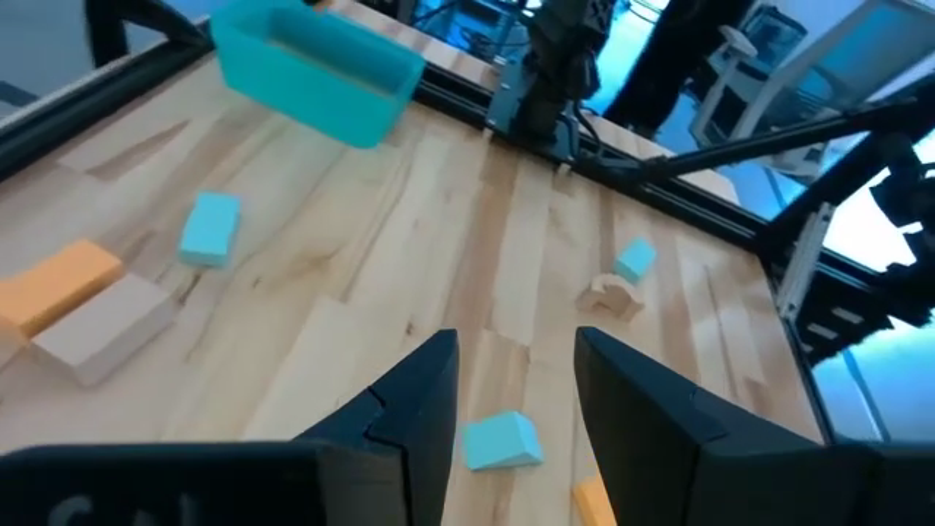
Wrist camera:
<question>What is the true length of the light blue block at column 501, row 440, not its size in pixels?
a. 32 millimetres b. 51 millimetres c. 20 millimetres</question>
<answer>b.</answer>
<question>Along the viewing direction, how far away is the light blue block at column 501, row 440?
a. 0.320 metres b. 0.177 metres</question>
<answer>a.</answer>
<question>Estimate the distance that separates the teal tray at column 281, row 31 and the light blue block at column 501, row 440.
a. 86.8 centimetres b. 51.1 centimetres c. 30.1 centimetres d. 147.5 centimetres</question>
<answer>b.</answer>
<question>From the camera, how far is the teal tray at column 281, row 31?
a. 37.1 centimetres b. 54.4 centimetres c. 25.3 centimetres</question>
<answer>b.</answer>
